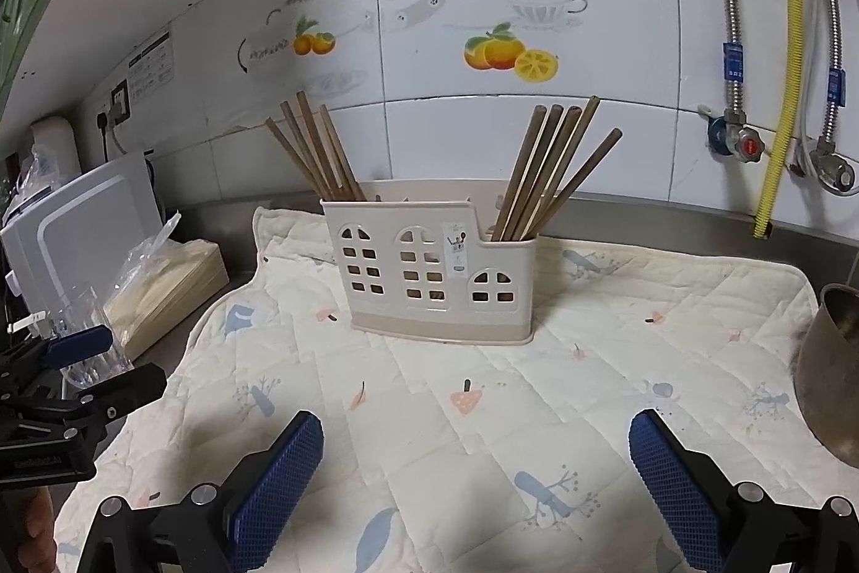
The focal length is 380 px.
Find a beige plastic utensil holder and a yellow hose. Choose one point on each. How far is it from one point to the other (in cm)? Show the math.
Beige plastic utensil holder: at (420, 273), depth ≈ 33.7 cm
Yellow hose: at (782, 144), depth ≈ 29.0 cm
Difference in the image plane ≈ 41.9 cm
Depth difference = 33.7 - 29.0 = 4.7 cm
Straight-line distance = sqrt(difference in the image plane^2 + depth difference^2) = sqrt(41.9^2 + 4.7^2) = 42.2 cm
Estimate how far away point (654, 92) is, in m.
0.324
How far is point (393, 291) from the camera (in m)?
0.356
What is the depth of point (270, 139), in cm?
44.8
